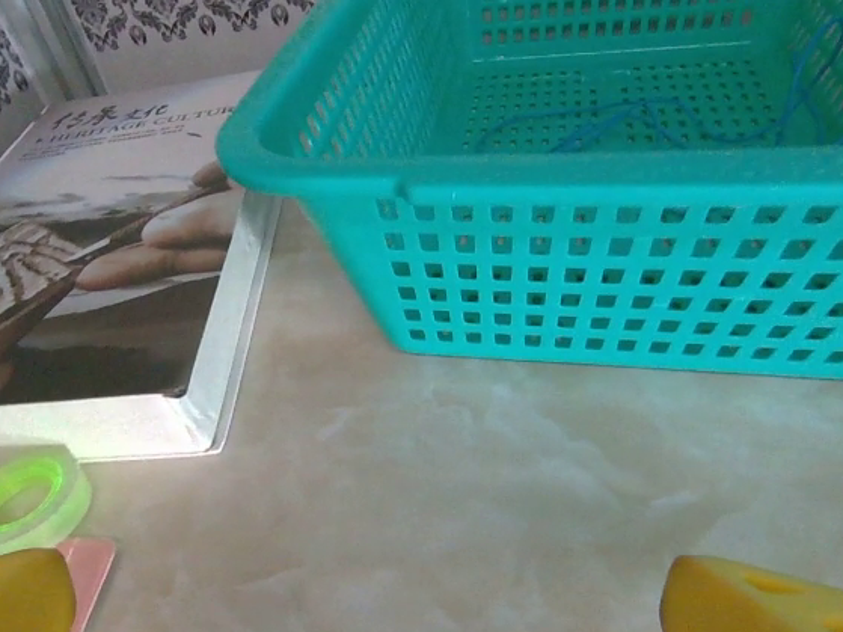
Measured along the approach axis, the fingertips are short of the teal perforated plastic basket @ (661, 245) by 9.1 centimeters.
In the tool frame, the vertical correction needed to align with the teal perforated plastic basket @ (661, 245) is 3.1 centimeters up.
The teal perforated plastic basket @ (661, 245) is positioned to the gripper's right.
